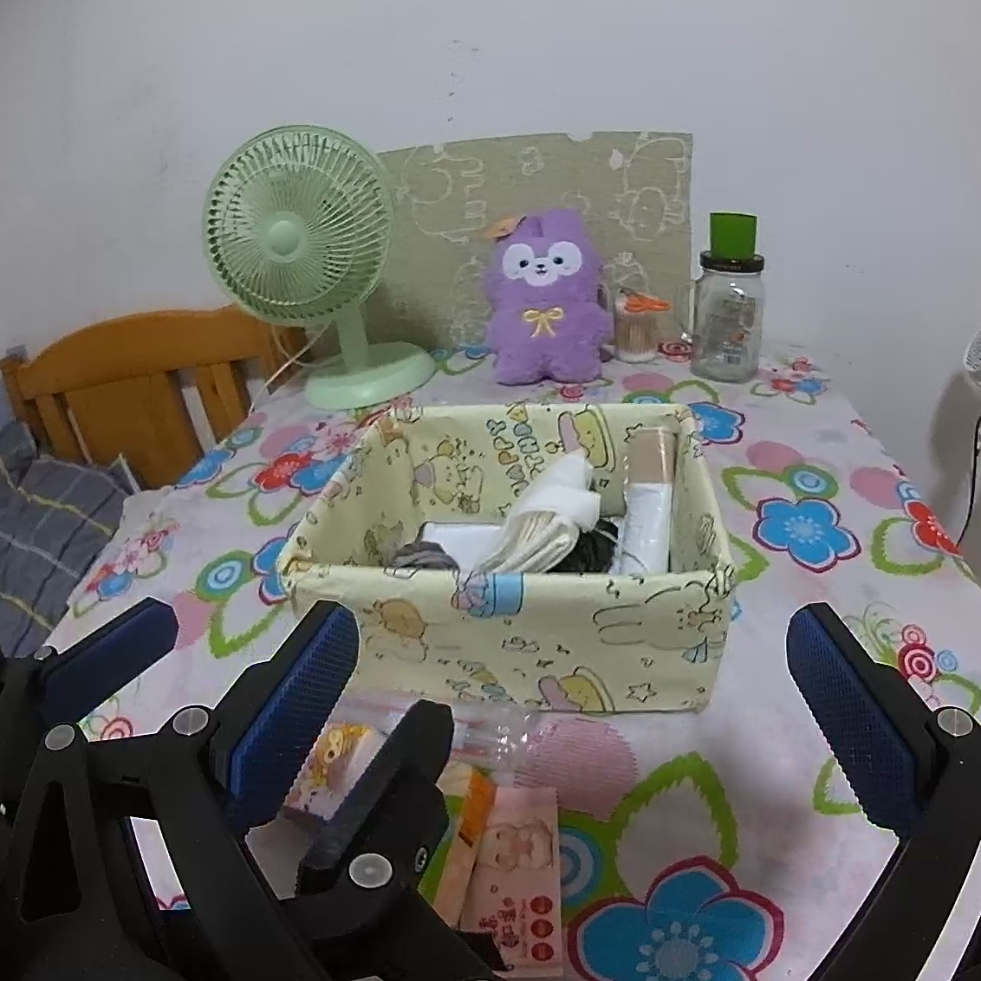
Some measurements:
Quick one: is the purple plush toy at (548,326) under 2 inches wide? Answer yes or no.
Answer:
No.
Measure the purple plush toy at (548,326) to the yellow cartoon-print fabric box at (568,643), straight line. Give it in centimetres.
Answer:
Roughly 41.4 centimetres.
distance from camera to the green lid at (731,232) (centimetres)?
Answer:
Roughly 50.1 centimetres.
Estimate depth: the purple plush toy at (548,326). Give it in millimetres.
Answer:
Roughly 562 millimetres.
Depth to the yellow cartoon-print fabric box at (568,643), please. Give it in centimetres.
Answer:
Roughly 21.1 centimetres.
